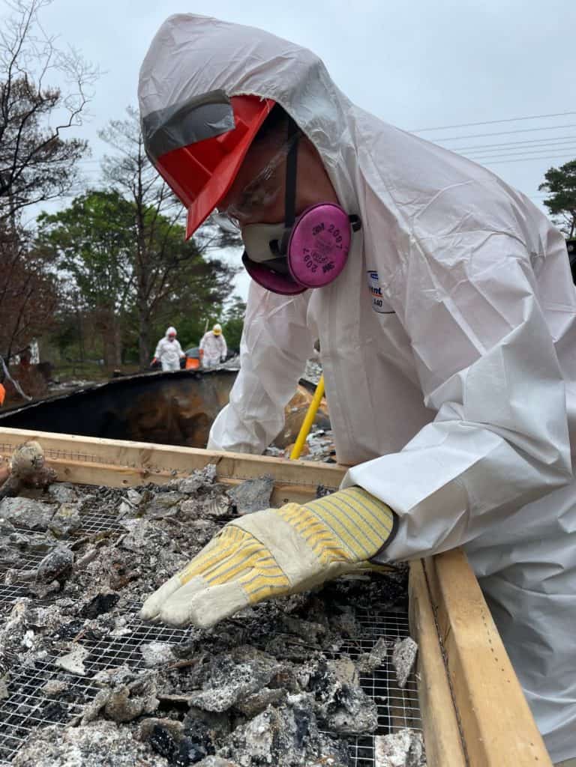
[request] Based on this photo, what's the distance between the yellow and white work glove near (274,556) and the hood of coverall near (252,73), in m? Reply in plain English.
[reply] The distance from the yellow and white work glove near (274,556) to the hood of coverall near (252,73) is 0.450 m.
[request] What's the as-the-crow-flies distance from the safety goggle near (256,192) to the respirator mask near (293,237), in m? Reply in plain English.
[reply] The segment joining the safety goggle near (256,192) and the respirator mask near (293,237) has a length of 0.068 m.
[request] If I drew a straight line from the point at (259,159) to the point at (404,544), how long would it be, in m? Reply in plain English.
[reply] The point at (404,544) lies at a distance from the point at (259,159) of about 0.401 m.
